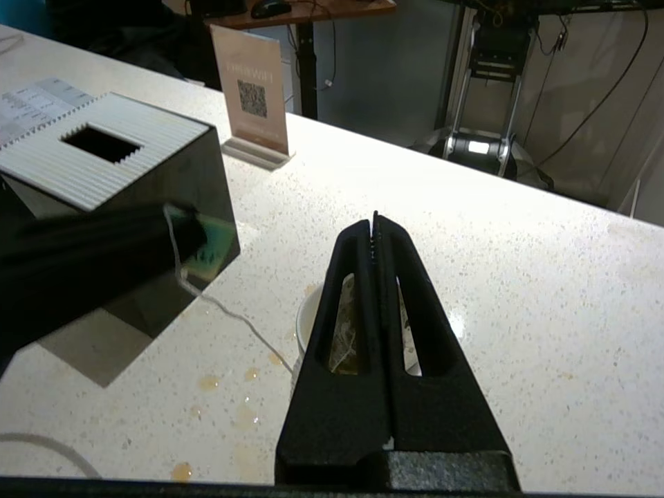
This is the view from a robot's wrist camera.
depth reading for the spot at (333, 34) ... 150.5 centimetres
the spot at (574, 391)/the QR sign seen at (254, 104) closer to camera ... the spot at (574, 391)
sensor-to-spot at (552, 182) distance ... 150.7 centimetres
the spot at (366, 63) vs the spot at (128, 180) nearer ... the spot at (128, 180)
